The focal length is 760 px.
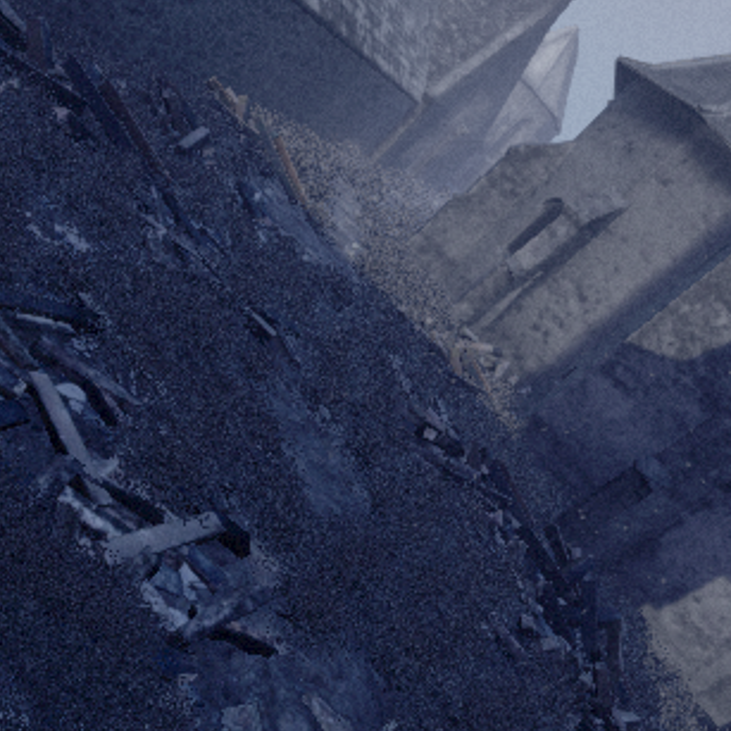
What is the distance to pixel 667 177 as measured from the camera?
63.7ft

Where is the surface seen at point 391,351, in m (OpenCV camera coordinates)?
(0.42, -0.16, 14.07)

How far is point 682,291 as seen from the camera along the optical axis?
15.9 metres

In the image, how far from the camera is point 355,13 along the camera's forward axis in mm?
21351

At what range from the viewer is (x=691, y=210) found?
63.5 feet

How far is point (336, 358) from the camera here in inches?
431

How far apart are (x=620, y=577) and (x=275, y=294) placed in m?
8.42

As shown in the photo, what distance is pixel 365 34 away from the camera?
73.0 feet

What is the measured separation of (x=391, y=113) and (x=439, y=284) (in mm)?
9514

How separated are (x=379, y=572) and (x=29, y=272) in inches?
172

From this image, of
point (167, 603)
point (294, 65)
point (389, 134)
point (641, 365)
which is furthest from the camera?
point (389, 134)

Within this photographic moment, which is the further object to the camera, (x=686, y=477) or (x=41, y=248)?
(x=686, y=477)

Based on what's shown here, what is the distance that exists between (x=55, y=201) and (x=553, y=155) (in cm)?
1624

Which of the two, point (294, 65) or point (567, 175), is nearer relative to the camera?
point (294, 65)

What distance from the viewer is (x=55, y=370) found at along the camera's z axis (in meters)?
6.44

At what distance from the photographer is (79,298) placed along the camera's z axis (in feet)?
24.0

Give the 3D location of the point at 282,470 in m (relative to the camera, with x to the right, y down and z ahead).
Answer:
(-0.87, 1.10, 7.68)

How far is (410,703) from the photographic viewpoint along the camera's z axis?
6.71 m

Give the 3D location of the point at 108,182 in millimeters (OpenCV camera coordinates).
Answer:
(-3046, -2081, 9119)

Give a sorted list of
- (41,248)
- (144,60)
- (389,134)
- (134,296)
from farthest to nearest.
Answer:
1. (389,134)
2. (144,60)
3. (134,296)
4. (41,248)

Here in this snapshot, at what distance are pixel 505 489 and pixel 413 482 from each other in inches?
105

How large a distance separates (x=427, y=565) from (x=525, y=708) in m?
1.84

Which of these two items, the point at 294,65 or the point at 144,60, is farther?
the point at 294,65
